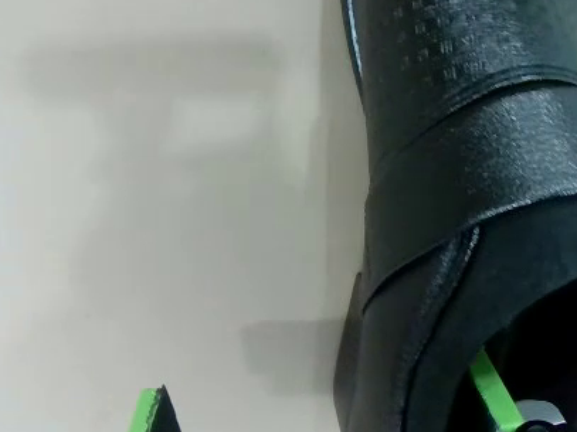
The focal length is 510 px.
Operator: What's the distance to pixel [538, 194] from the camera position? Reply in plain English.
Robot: The camera is separated from pixel [538, 194] by 8.7 centimeters.
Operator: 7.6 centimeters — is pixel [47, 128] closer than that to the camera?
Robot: no
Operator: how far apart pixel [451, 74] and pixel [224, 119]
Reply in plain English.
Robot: The distance from pixel [451, 74] to pixel [224, 119] is 7.8 centimeters.
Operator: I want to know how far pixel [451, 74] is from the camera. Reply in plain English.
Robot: The depth of pixel [451, 74] is 10.3 centimeters.
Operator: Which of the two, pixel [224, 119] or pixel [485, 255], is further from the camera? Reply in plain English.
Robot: Out of pixel [224, 119] and pixel [485, 255], the one further from the camera is pixel [224, 119].
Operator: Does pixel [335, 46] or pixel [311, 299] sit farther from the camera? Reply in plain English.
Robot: From the camera's viewpoint, the farther of pixel [335, 46] and pixel [311, 299] is pixel [311, 299].
